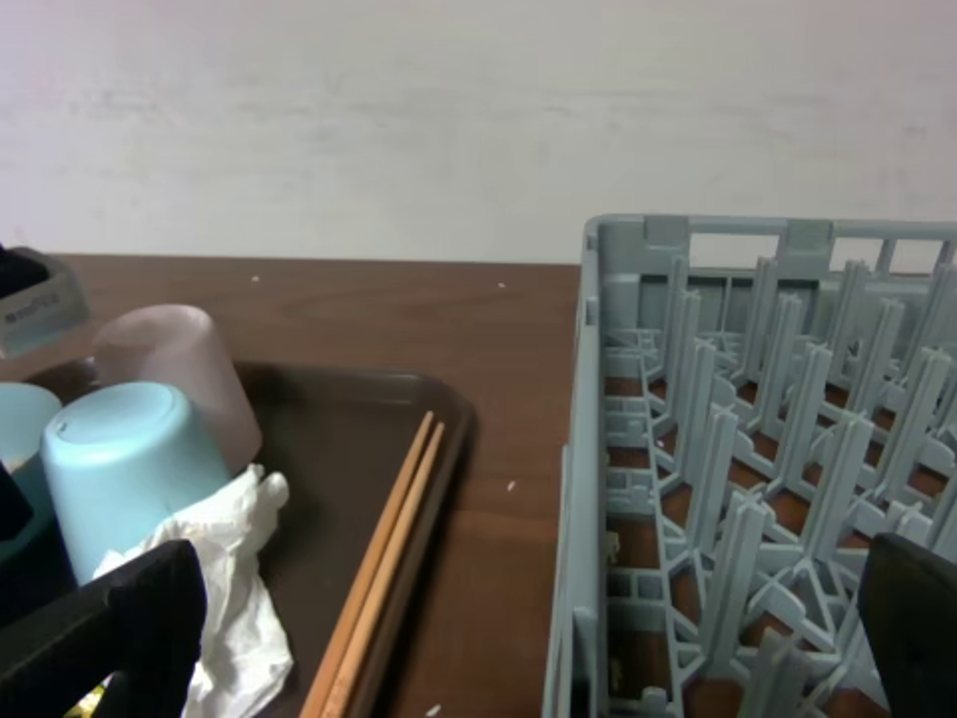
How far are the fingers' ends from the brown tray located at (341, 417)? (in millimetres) ~329 millimeters
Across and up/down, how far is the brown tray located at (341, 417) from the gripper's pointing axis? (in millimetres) left: 120 millimeters; down: 130 millimeters
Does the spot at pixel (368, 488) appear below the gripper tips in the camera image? no
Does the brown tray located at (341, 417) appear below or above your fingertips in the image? above
